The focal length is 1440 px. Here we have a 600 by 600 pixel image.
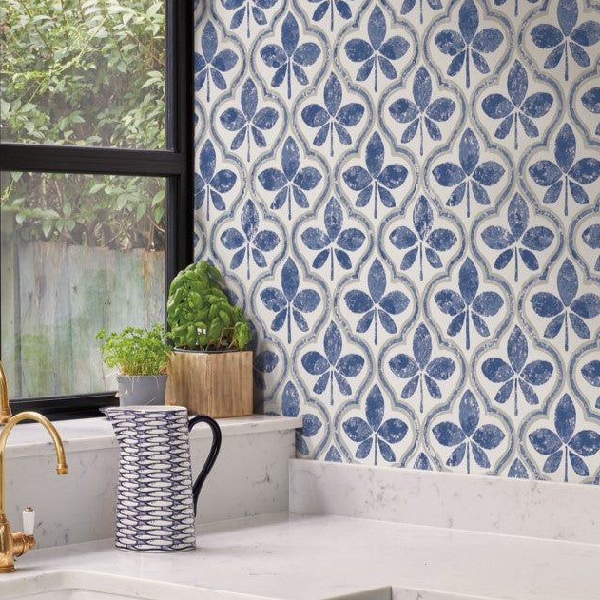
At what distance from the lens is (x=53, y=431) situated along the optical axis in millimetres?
2416

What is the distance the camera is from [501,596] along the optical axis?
214cm

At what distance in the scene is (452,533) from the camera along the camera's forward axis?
2.72 m

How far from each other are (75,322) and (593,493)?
1.14 metres

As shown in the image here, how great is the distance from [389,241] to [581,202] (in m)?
0.43

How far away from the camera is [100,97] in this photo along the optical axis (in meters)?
3.11

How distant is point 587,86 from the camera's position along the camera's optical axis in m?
2.61

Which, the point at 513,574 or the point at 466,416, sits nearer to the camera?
the point at 513,574

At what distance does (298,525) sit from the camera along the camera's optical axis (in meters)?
2.83

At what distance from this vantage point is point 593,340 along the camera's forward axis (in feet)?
8.57

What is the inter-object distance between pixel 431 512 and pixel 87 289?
0.87 metres

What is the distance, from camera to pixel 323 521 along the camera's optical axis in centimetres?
287

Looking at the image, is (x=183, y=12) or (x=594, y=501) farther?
(x=183, y=12)

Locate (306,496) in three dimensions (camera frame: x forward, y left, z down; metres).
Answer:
(2.99, -0.01, 0.41)

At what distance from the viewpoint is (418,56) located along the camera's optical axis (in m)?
2.83

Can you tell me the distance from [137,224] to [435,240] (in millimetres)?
705

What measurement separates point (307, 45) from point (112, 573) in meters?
1.22

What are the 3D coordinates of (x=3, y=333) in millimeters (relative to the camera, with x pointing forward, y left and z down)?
(2921, 600, 67)

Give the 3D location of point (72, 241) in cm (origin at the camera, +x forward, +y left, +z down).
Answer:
(304, 48, -12)

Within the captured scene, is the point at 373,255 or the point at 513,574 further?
the point at 373,255

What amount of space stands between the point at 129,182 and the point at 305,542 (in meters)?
0.95
